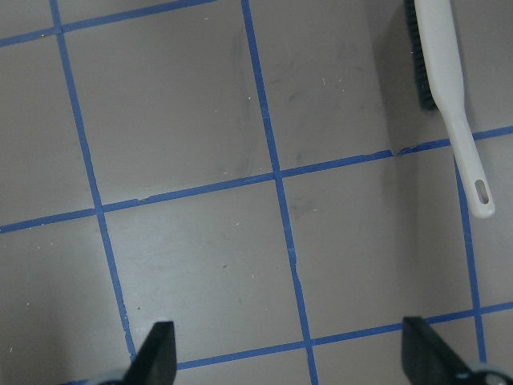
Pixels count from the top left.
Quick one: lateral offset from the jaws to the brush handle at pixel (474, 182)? Right by 22.8 cm
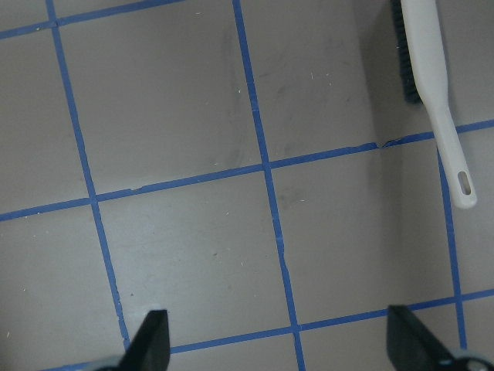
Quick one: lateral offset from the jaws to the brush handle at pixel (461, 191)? Right by 22.9 cm
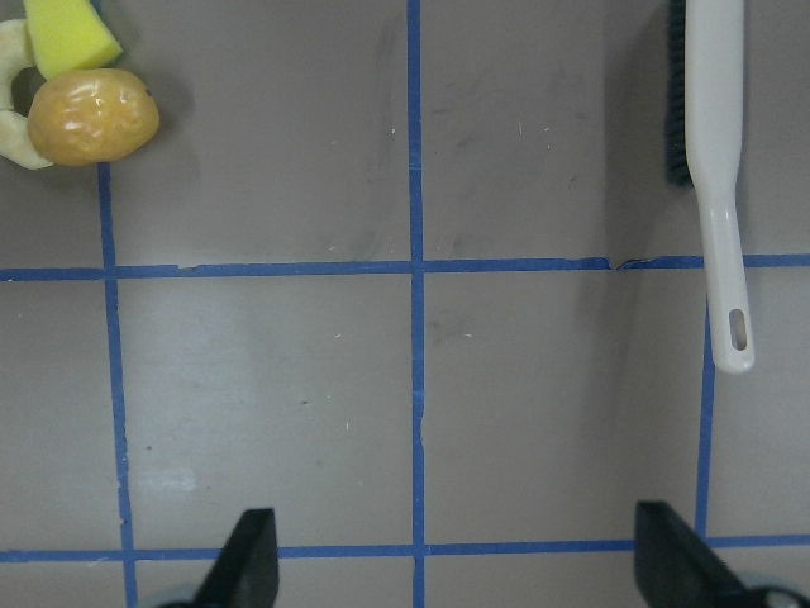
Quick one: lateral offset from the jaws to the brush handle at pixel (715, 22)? Right by 19.8 cm
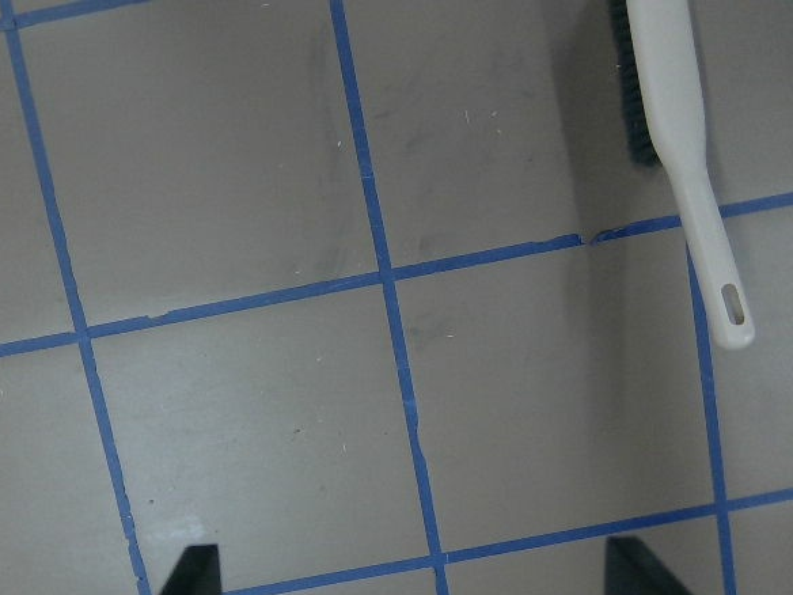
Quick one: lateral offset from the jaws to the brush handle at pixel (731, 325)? Right by 22.6 cm
